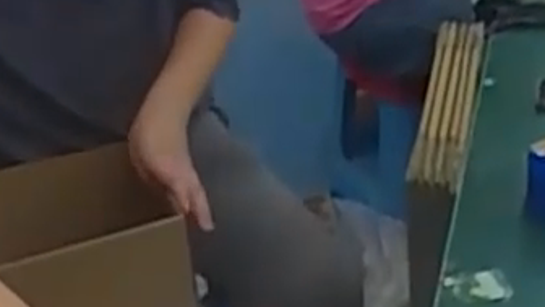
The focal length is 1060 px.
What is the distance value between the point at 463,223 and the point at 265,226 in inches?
14.95

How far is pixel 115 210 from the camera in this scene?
1.312 metres

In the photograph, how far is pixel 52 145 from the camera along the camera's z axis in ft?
4.799

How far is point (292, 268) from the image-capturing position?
5.408 feet

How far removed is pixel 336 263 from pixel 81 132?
437 millimetres

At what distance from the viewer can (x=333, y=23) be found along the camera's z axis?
223.5cm

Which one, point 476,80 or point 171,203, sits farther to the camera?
point 476,80

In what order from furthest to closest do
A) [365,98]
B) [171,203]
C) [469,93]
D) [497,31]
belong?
[365,98] > [497,31] > [469,93] > [171,203]

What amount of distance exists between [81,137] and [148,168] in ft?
0.497

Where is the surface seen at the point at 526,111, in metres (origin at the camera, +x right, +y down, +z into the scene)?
(0.324, -0.054, 1.373)

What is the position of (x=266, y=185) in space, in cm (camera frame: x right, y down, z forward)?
(-0.9, 4.7, 155.7)

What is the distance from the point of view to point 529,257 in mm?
1089

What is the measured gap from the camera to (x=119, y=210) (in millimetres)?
1311

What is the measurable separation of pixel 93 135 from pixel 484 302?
2.127 feet

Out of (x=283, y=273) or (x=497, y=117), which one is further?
(x=283, y=273)

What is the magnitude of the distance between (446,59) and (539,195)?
1.515 feet

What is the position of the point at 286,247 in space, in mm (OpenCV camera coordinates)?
(20, 141, 1613)

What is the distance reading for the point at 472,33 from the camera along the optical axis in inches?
61.50

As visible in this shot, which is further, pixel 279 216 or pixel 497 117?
pixel 279 216

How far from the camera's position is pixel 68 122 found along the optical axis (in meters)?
1.460

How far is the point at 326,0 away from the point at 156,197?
1016 millimetres

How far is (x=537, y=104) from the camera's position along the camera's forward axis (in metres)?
1.374

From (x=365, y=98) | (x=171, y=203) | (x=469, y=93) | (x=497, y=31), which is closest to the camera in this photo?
(x=171, y=203)
